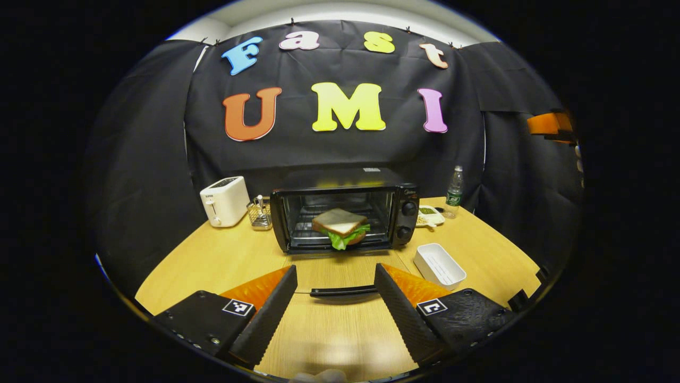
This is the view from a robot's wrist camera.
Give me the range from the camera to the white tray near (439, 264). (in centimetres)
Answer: Estimated at 29.8 centimetres.
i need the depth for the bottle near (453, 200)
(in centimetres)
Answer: 47.9 centimetres or so.
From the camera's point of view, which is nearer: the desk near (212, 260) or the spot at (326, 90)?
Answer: The desk near (212, 260) is nearer.
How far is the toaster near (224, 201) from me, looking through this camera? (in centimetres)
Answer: 45.4 centimetres from the camera.
